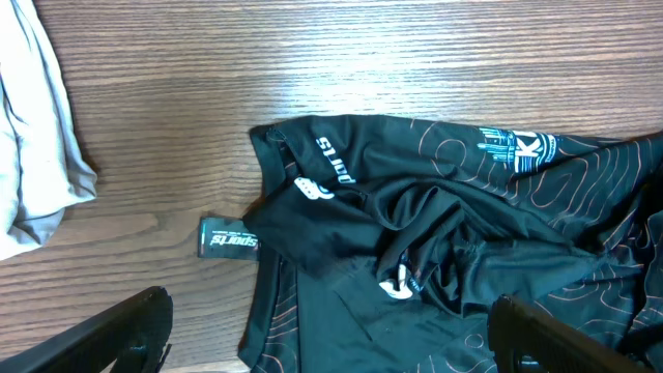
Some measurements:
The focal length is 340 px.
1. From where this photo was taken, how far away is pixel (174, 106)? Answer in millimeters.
224 mm
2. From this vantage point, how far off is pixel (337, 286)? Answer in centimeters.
25.2 cm
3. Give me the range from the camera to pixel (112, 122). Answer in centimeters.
22.0 cm
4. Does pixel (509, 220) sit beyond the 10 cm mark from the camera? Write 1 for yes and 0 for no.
1
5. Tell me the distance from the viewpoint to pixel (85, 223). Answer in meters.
0.229 m
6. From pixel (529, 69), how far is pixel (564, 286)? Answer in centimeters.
18.4 cm
